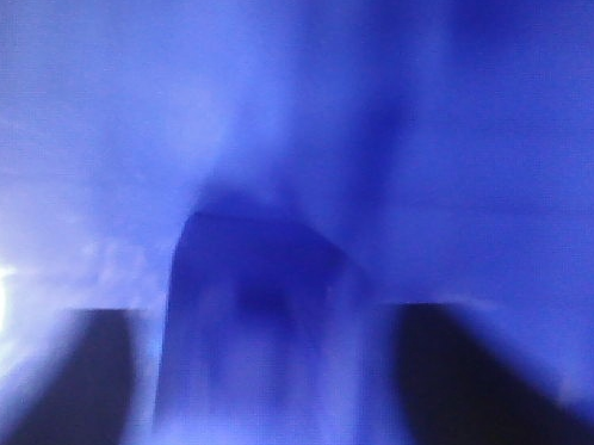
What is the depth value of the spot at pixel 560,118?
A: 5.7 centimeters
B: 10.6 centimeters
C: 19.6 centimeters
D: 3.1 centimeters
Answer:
C
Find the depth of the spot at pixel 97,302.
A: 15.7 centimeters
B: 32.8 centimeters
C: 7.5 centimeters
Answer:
A
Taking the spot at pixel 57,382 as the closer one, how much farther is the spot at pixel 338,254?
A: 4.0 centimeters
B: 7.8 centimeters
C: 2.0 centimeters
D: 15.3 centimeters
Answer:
B
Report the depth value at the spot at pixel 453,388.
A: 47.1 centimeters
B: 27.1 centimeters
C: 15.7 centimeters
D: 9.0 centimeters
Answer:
D
